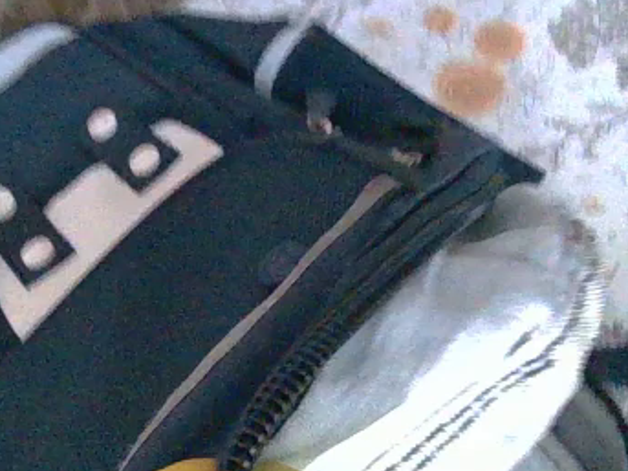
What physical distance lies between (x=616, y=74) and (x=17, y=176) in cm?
33.6

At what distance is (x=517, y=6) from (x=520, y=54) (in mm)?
39

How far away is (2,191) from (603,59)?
0.343 m

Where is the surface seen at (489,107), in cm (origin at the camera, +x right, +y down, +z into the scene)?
(9.8, -7.3, 42.1)

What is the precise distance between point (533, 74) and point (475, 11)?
5.8 centimetres

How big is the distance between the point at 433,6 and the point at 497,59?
5.6cm

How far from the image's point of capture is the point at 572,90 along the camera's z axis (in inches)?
16.79

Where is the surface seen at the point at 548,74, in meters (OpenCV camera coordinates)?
(0.134, -0.093, 0.432)

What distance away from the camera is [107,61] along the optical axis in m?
0.352

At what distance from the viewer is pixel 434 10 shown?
45.7 centimetres

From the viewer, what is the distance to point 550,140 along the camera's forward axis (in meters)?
0.410

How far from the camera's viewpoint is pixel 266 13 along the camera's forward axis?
456 millimetres

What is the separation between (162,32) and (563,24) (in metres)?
0.242

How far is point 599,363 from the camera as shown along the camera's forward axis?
0.349 m

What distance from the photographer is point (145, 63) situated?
0.356m

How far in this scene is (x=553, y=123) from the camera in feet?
1.362

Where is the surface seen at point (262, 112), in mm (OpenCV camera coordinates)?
(-25, -59, 343)

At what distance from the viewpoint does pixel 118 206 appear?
0.309 meters
